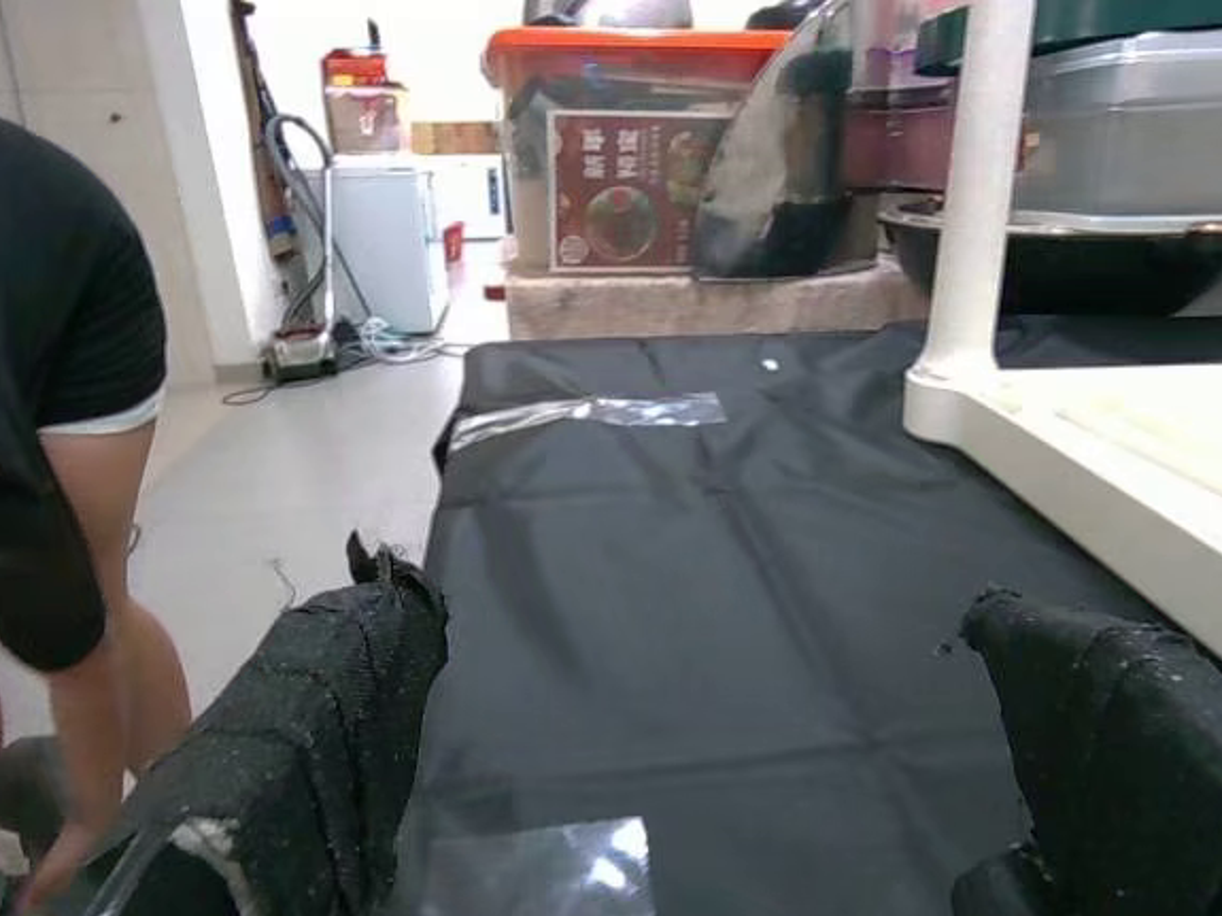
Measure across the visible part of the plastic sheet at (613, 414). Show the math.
Physical size ≈ 17.0 cm
Endpoints: (453, 431), (720, 403)
Size in pixels = √((720 − 453)² + (431 − 403)²) = 268 px
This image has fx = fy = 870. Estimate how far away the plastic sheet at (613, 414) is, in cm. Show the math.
Distance = focal length × physical size / size in pixels = 870 × 17.0 / 268 = 55.2 cm
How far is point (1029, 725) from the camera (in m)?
0.09
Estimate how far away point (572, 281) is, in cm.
105.0
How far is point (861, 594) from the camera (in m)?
0.34
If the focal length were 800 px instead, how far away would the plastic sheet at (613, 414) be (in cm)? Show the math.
Distance = focal length × physical size / size in pixels = 800 × 17.0 / 268 = 50.7 cm
